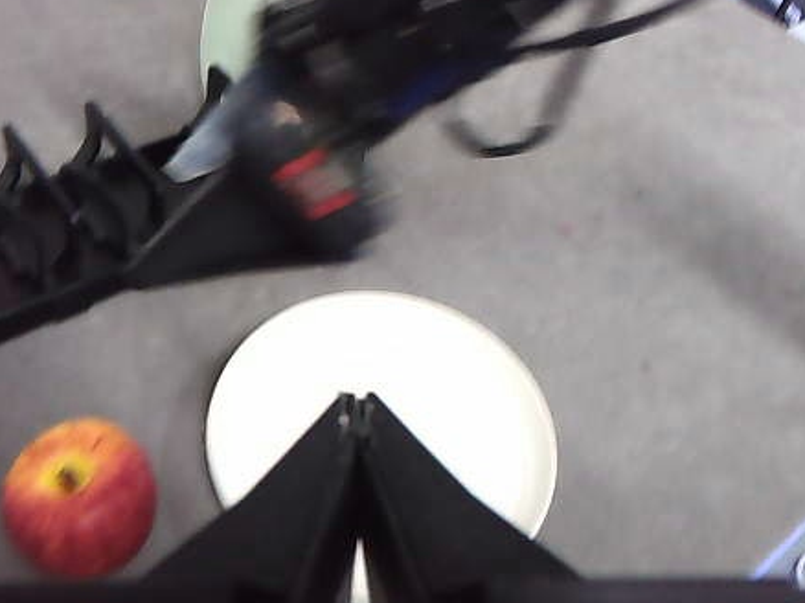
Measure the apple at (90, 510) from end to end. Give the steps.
Real span ≈ 7.5 cm
Edge pixels: (27, 447), (135, 555)
Apparent span = √((135 - 27)² + (555 - 447)²) = 153 px
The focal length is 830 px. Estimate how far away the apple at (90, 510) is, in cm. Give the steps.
Distance from the camera = focal length · real span / apparent span = 830 · 7.5 / 153 = 40.7 cm
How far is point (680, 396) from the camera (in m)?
0.559
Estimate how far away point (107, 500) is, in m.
0.395
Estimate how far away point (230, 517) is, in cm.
9.1
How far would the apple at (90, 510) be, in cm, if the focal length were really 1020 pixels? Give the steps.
Distance from the camera = focal length · real span / apparent span = 1020 · 7.5 / 153 = 50.0 cm
